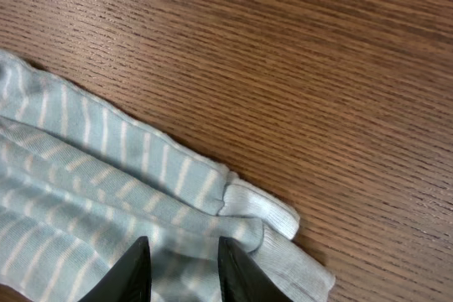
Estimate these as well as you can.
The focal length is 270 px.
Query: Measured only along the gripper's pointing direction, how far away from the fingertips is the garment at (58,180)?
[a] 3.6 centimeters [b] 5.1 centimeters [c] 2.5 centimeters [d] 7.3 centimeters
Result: [c]
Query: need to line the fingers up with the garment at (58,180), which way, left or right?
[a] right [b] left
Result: [b]
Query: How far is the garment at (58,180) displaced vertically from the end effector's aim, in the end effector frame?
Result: Up 1.3 centimeters
